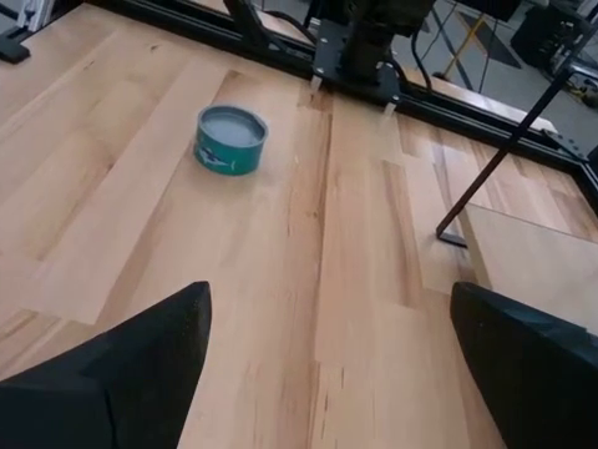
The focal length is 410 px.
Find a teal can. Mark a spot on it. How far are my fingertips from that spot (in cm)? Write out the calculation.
Where the fingertips would meet: at (339, 296), depth ≈ 10.9 cm
Teal can: at (231, 139), depth ≈ 36.9 cm
Ahead = object depth − fingertip depth = 36.9 − 10.9 = 26.0 cm
Right of the fingertips ≈ -7.3 cm
Down from the fingertips ≈ -9.9 cm
Distance = √(ahead² + right² + down²) = √(26.0² + (-7.3)² + (-9.9)²) = 28.8 cm
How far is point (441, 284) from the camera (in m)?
0.36
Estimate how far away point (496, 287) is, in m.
0.31
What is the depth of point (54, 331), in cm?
22.9
